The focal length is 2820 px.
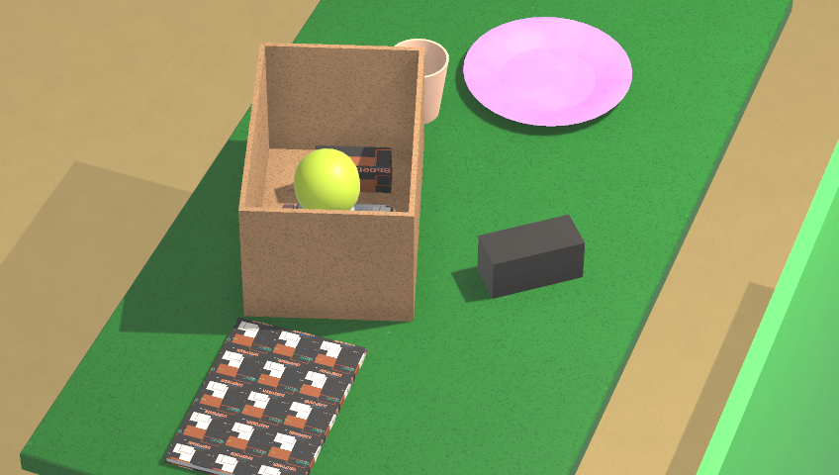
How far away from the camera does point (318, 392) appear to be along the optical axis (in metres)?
3.219

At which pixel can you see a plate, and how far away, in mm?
(547, 71), 3641 mm

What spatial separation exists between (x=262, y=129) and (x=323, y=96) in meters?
0.095

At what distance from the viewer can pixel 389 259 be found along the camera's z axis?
324.8 centimetres

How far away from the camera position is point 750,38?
369.9 centimetres

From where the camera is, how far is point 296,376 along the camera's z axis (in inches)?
127.45

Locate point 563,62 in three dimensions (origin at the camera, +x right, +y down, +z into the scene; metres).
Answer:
(0.187, -0.227, 3.654)

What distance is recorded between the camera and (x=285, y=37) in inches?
198.50

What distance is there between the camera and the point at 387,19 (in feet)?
12.217

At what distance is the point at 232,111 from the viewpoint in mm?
4895

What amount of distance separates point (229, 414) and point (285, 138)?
1.514ft

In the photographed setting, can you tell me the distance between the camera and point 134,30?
505.4 centimetres

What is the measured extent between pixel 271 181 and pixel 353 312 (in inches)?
10.23

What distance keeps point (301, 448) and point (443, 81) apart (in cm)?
60.0

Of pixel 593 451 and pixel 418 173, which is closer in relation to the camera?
pixel 418 173

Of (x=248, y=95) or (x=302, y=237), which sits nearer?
(x=302, y=237)

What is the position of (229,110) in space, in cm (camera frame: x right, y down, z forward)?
(-33.1, -22.1, 489.6)

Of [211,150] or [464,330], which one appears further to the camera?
[211,150]
